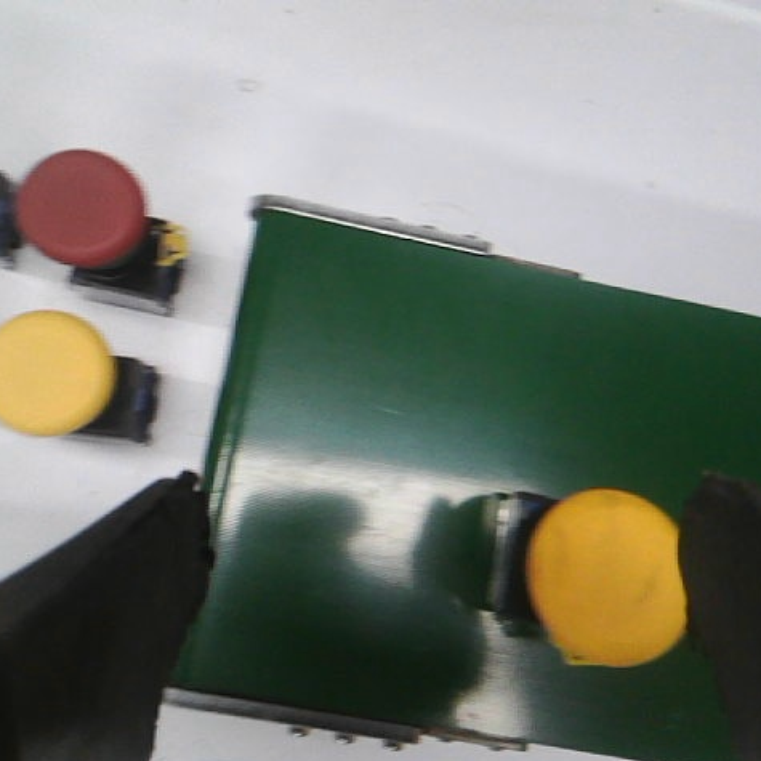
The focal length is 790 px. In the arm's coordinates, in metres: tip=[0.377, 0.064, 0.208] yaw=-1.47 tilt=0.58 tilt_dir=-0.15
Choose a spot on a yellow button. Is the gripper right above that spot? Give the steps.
Yellow button: pixel (44, 369)
Spot straight below the gripper: (364, 541)
Gap right in the picture ≈ -0.096 m
Gap up in the picture ≈ 0.048 m
Picture right, in the arm's axes = (cos(yaw), sin(yaw)) = (cos(-1.47), sin(-1.47)) = (0.101, -0.995)
Picture up, in the arm's axes = (-sin(yaw), cos(yaw)) = (0.995, 0.101)
Move = gap right · picture right + gap up · picture up = -0.096 · (0.101, -0.995) + 0.048 · (0.995, 0.101) = (0.038, 0.100) m
Goal = tip + move = (0.377, 0.064) + (0.038, 0.100) = (0.415, 0.164) m
Distance to move = √(0.038² + 0.100²) = 0.107 m
Lined up (within 0.02 m)? 0.107 ≥ 0.02, so no
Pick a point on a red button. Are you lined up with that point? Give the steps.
Red button: pixel (80, 199)
Spot straight below the gripper: (364, 541)
Gap right in the picture ≈ -0.092 m
Gap up in the picture ≈ 0.101 m
Picture right, in the arm's axes = (cos(yaw), sin(yaw)) = (cos(-1.47), sin(-1.47)) = (0.101, -0.995)
Picture up, in the arm's axes = (-sin(yaw), cos(yaw)) = (0.995, 0.101)
Move = gap right · picture right + gap up · picture up = -0.092 · (0.101, -0.995) + 0.101 · (0.995, 0.101) = (0.091, 0.102) m
Goal = tip + move = (0.377, 0.064) + (0.091, 0.102) = (0.468, 0.166) m
Distance to move = √(0.091² + 0.102²) = 0.137 m
Lined up (within 0.02 m)? 0.137 ≥ 0.02, so no
